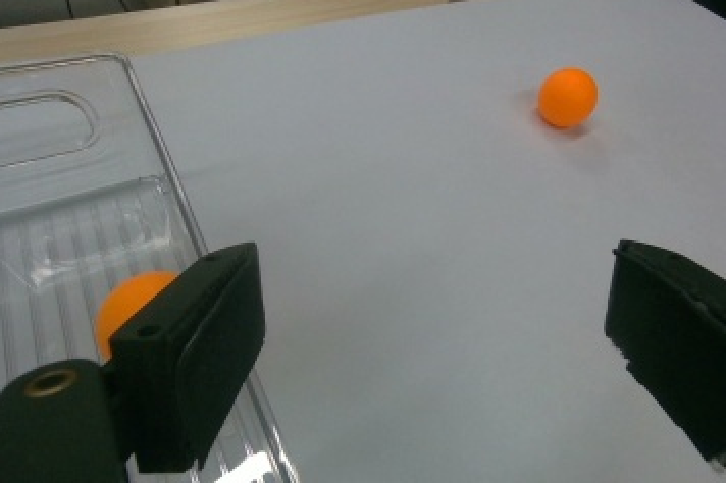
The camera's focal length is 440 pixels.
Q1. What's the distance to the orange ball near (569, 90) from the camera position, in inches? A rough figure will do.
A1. 12 in.

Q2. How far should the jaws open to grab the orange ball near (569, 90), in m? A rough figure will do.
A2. 0.04 m.

